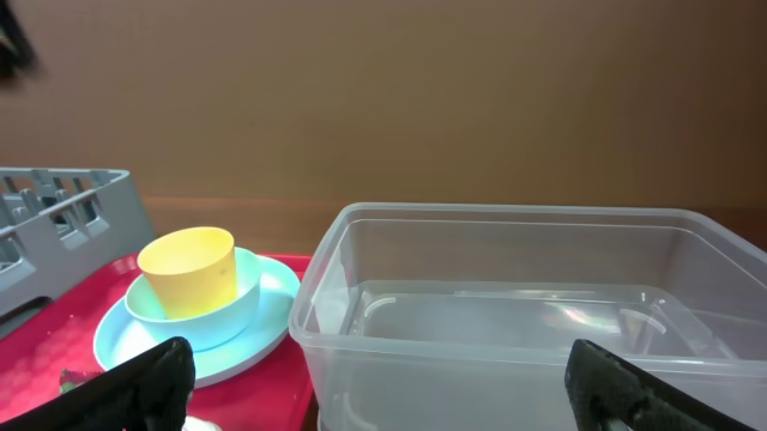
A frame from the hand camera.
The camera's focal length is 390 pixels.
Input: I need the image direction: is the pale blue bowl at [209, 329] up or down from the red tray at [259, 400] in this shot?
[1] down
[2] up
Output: 2
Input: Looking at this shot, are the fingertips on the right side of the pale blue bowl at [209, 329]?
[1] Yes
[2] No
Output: 1
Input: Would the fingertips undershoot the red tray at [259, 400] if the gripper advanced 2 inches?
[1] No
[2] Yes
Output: 2
